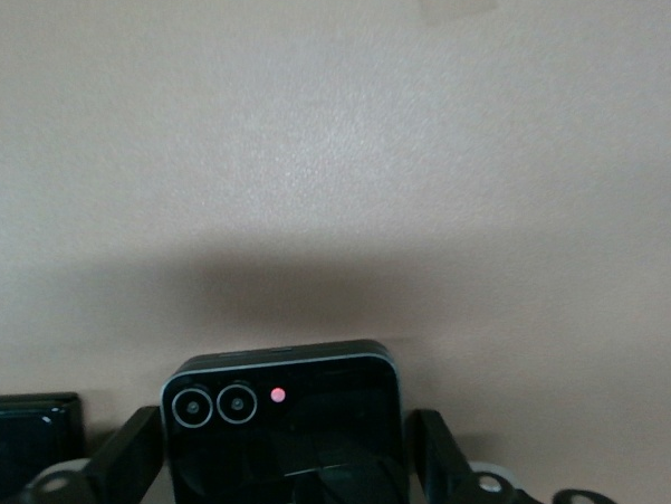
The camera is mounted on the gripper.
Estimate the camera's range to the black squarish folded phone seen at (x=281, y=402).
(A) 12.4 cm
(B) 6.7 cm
A
